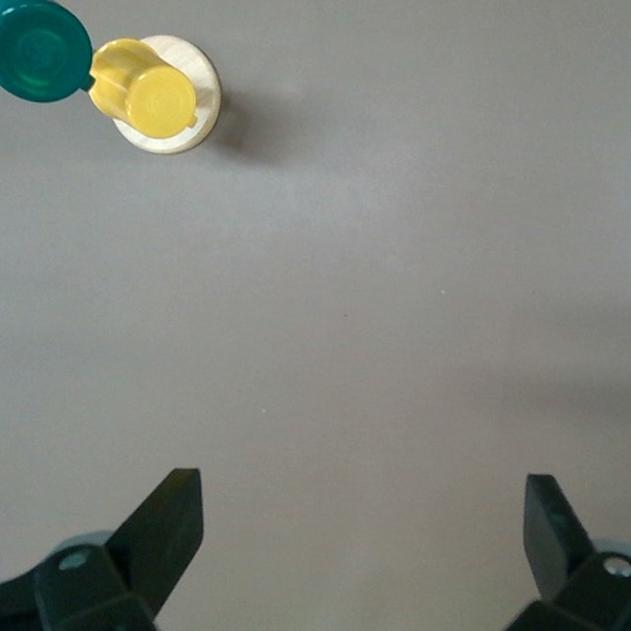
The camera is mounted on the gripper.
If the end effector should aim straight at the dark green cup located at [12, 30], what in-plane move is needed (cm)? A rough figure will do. 27cm to the left; 23cm up
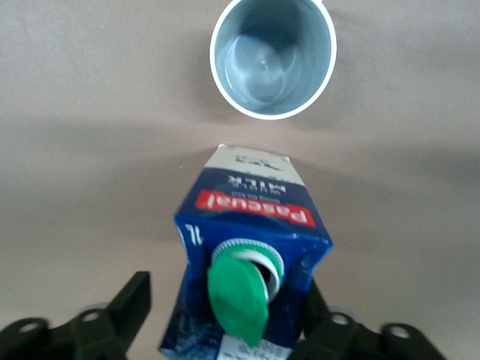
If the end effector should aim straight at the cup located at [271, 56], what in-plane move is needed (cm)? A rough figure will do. 4cm to the right; 17cm up
